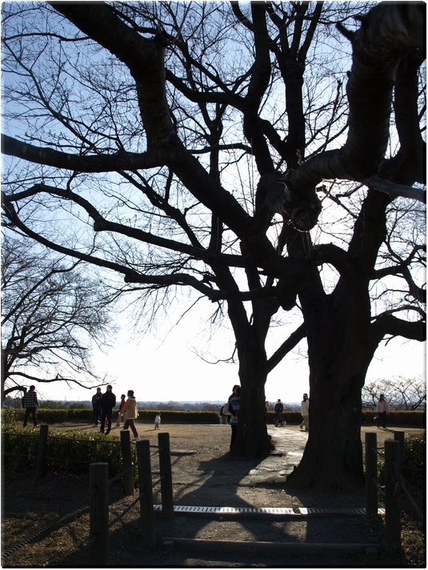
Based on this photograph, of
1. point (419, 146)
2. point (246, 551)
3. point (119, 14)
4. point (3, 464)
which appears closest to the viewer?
point (419, 146)

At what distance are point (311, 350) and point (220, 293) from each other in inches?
86.8

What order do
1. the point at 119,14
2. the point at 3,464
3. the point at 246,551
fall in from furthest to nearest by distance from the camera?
the point at 3,464
the point at 119,14
the point at 246,551

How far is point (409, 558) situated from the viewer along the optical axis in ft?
16.6

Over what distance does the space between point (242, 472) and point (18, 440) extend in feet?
15.0

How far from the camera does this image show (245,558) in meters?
5.27

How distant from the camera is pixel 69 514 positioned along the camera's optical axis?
6.64 meters

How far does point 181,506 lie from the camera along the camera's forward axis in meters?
7.04

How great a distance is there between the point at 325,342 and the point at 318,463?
6.71ft

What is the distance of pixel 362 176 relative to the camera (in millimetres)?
3457

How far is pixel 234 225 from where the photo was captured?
20.3 ft

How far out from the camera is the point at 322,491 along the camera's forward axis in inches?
309

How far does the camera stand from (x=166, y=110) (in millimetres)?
4617

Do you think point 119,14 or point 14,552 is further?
point 119,14

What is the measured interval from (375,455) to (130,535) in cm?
320

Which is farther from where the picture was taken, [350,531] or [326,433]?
[326,433]

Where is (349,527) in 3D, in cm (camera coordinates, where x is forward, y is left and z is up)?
(611, -169, -302)

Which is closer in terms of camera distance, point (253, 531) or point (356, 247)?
point (253, 531)

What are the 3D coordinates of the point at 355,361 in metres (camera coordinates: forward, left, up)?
(8.12, -2.35, -1.27)

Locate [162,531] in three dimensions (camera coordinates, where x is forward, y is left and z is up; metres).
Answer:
(5.93, 0.62, -2.99)

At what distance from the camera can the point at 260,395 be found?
508 inches

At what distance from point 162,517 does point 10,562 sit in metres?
2.05

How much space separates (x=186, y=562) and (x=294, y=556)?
1.18m
